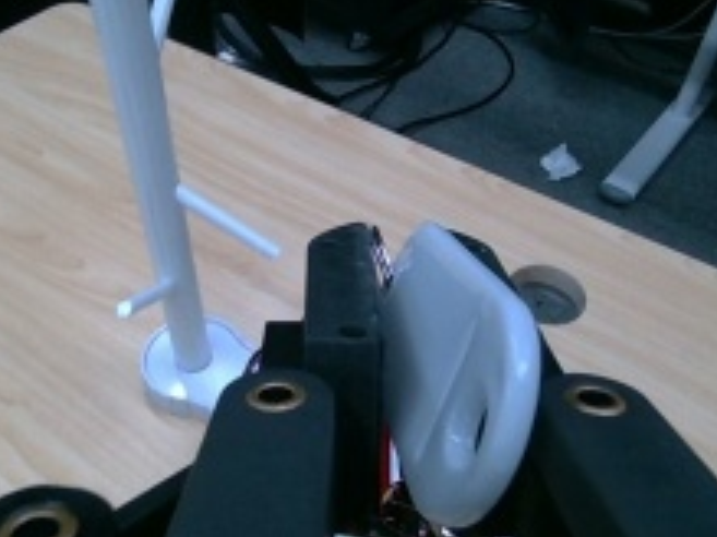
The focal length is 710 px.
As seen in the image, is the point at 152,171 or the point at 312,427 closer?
the point at 312,427

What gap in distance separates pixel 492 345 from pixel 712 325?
0.406 m

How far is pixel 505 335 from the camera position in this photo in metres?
0.078

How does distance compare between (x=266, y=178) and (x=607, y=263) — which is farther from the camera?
(x=266, y=178)

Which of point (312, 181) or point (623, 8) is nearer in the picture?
point (312, 181)

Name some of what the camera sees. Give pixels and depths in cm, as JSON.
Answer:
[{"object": "white key fob", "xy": [456, 368], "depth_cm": 8.2}]

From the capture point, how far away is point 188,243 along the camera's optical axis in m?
0.330

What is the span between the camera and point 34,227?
48.2 centimetres

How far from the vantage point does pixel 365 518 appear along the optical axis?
8.6cm

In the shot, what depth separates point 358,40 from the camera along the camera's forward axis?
5.779 feet

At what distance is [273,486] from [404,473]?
0.027 m

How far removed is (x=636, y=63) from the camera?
5.786ft

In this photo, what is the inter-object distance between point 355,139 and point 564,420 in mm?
492

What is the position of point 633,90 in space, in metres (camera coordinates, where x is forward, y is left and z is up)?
(1.690, -0.647, 0.421)

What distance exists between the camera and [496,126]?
1.607 meters

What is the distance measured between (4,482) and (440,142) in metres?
1.316

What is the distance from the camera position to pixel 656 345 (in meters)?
0.424

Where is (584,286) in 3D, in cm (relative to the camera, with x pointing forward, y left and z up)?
(45.3, -14.2, -1.1)
